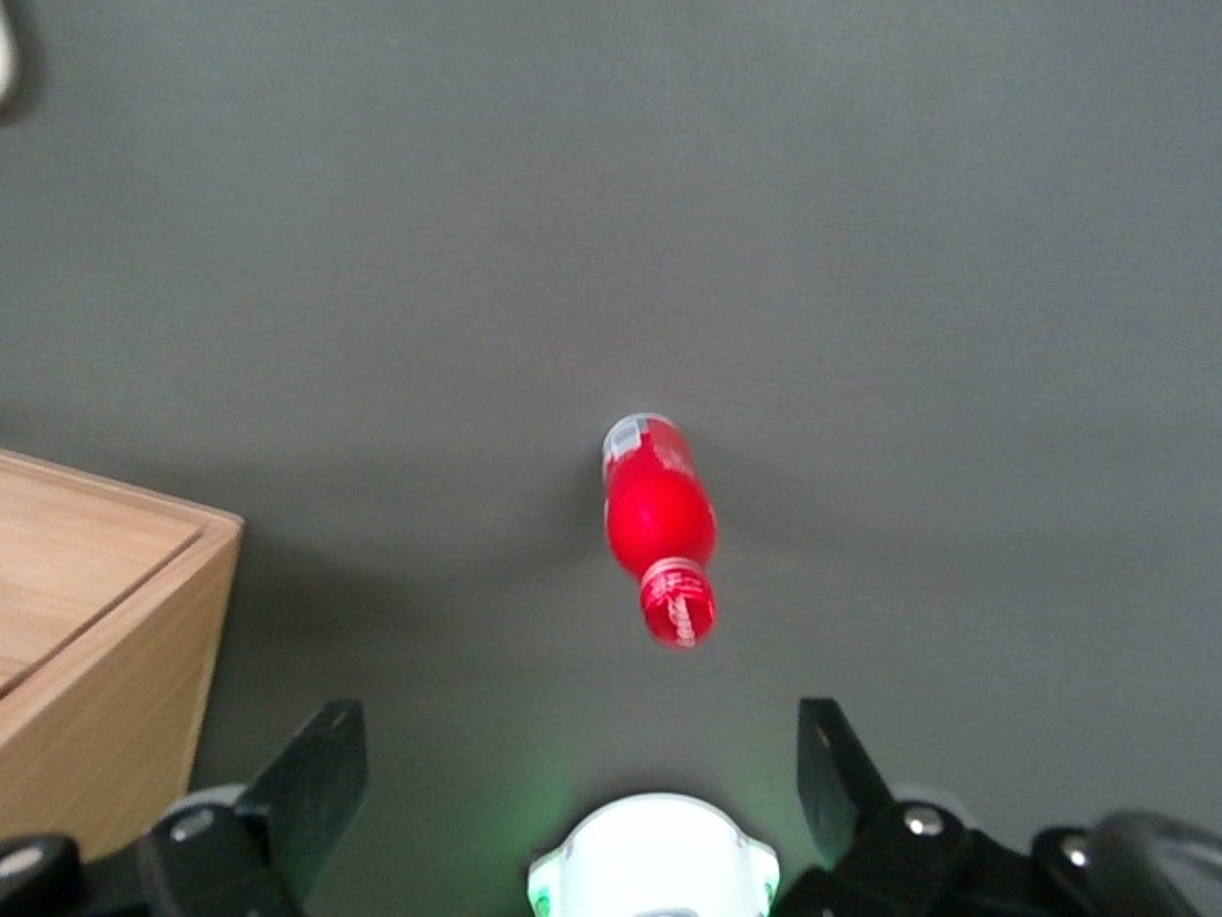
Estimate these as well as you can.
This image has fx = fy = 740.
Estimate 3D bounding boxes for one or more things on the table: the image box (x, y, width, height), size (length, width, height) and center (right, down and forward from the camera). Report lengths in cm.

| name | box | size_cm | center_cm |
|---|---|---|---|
| red bottle | [603, 415, 113, 235] | [5.0, 4.6, 17.1] | [2.1, 1.8, 35.8] |

